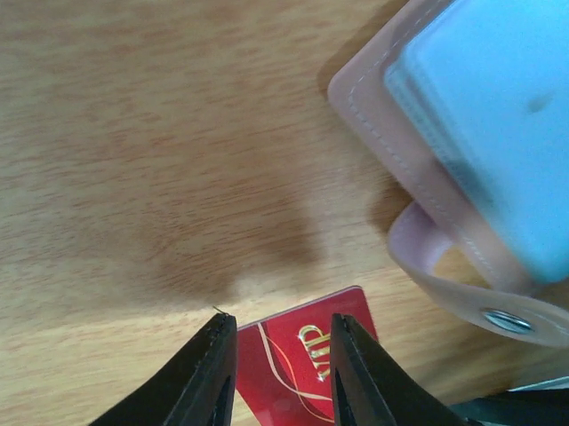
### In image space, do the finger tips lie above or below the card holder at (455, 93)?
The finger tips appear below the card holder at (455, 93) in the shot.

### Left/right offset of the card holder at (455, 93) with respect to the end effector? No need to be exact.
My estimate is 0.04 metres to the right.

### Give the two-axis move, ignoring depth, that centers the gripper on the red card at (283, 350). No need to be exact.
About 0.00 metres to the left and 0.02 metres down.

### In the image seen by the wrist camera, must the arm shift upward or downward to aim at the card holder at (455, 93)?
Move the hand up.

